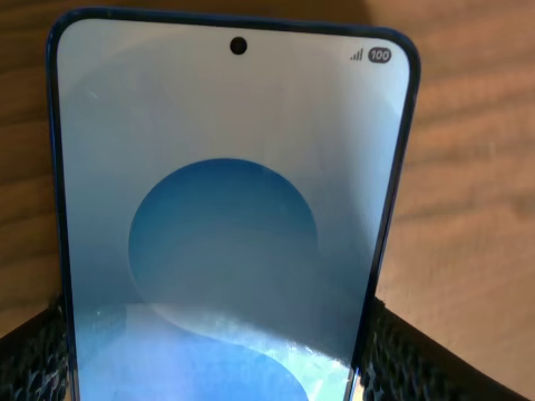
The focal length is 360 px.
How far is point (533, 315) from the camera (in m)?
0.117
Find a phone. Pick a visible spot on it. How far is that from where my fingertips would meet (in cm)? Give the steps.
Where the fingertips would meet: pixel (214, 328), depth ~ 9.5 cm
Phone: pixel (232, 118), depth ~ 7.9 cm
Ahead = object depth - fingertip depth = 7.9 - 9.5 = -1.6 cm
Right of the fingertips ~ 0.4 cm
Down from the fingertips ~ -5.2 cm
Total distance = sqrt(ahead**2 + right**2 + down**2) = sqrt((-1.6)**2 + 0.4**2 + (-5.2)**2) = 5.5 cm
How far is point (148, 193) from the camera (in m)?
0.083
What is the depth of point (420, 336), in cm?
7.5
